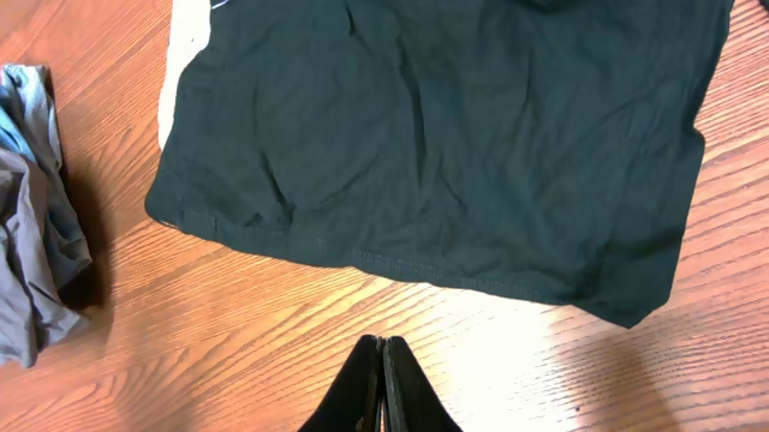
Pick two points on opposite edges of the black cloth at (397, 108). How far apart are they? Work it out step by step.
True size ≈ 47.9 cm
Edge pixels: (187, 67), (698, 167)
Size in pixels = √((698 - 187)² + (167 - 67)²) = 521 px
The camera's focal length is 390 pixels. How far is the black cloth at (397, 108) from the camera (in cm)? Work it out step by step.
Distance from the camera = focal length × true size / size in pixels = 390 × 47.9 / 521 = 35.9 cm
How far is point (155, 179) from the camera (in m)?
0.43
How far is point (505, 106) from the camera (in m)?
0.32
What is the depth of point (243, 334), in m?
0.42
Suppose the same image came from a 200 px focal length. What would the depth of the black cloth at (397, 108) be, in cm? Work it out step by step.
Distance from the camera = focal length × true size / size in pixels = 200 × 47.9 / 521 = 18.4 cm
